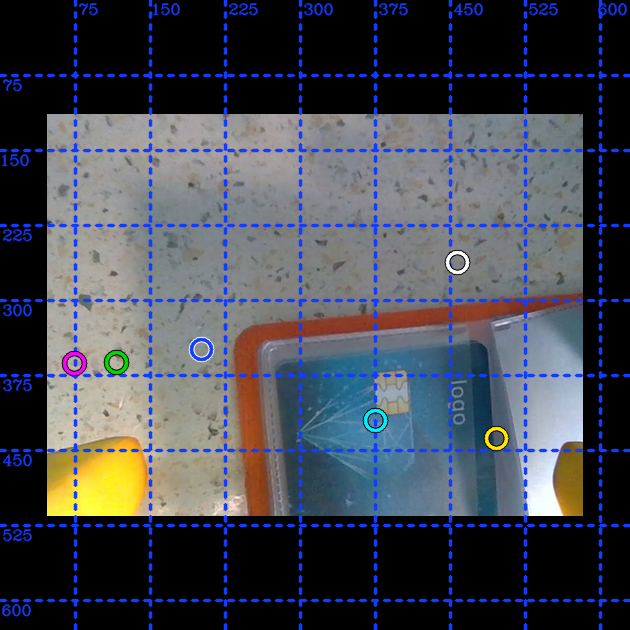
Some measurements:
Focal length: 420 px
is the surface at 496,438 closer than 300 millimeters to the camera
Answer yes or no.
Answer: yes
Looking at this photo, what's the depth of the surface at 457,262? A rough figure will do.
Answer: 115 millimeters
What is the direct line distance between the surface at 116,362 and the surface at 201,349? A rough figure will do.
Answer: 22 millimeters
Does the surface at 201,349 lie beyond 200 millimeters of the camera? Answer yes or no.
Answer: no
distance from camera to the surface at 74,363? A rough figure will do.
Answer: 112 millimeters
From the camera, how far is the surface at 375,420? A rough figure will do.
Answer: 111 millimeters
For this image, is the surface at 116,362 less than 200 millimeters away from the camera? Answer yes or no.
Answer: yes
